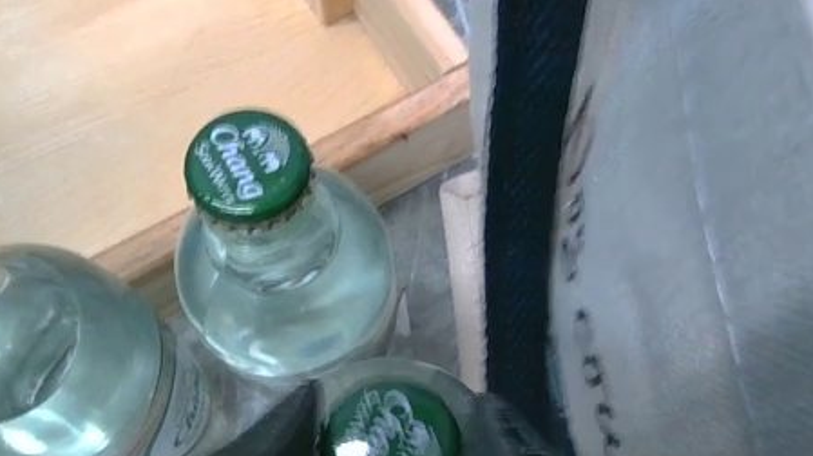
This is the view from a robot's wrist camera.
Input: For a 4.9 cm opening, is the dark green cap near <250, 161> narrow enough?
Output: Yes
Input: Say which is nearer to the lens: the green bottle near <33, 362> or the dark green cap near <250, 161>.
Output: The dark green cap
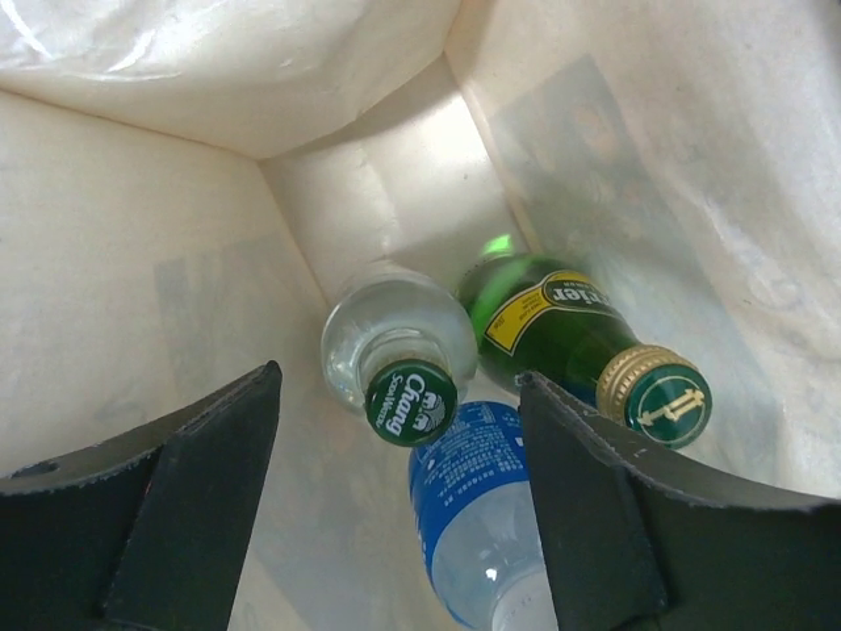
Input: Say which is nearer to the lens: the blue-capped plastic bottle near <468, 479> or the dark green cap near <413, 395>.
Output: The dark green cap
